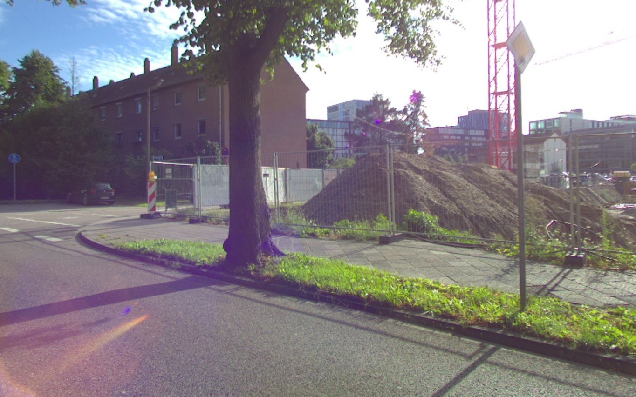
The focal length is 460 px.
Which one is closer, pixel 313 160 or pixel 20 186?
pixel 313 160

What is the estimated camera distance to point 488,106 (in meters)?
44.3

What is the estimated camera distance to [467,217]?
595 inches

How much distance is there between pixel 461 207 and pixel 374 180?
3.08 meters

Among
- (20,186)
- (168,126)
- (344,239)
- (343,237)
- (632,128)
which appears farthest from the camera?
(168,126)

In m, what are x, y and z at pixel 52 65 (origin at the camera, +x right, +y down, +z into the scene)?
(-24.06, -11.67, 40.90)

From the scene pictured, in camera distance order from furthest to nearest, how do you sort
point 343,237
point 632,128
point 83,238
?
point 83,238
point 343,237
point 632,128

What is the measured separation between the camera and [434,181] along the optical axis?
1676 centimetres

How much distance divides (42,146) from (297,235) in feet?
88.4

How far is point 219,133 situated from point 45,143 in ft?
37.9

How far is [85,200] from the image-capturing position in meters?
27.5

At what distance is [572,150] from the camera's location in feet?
24.5

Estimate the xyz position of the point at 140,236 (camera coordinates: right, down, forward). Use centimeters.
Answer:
(-425, 89, 1115)

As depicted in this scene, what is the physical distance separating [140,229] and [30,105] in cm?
3264

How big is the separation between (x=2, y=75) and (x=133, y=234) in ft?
104

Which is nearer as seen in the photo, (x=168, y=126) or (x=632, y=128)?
(x=632, y=128)

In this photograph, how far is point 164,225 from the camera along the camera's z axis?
13.9 meters

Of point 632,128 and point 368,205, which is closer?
point 632,128

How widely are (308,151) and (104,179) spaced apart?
86.0ft

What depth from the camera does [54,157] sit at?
1376 inches

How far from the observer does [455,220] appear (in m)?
14.7

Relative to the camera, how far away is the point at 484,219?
15.2m

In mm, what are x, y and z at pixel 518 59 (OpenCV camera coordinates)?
(2087, -1409, 4814)
